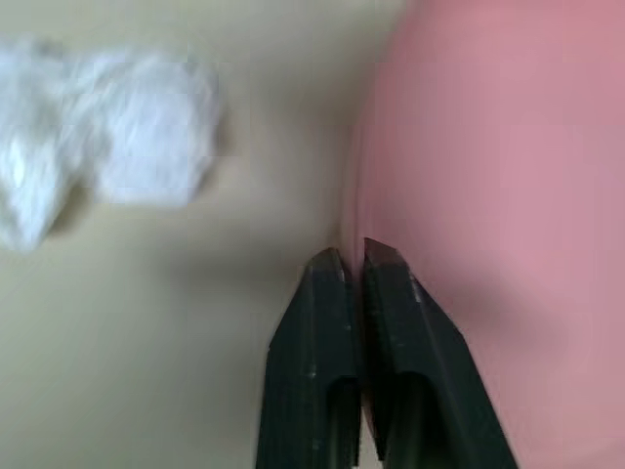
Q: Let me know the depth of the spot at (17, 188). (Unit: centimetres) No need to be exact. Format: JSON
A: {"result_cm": 10}
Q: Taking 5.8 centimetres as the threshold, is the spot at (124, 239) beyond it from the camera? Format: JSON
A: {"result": true}
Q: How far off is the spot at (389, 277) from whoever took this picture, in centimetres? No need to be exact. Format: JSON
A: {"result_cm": 7}
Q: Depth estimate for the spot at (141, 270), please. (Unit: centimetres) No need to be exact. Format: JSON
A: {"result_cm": 11}
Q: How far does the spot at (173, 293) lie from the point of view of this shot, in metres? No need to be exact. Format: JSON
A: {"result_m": 0.11}
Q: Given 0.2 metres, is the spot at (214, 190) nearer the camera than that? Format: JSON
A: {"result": true}
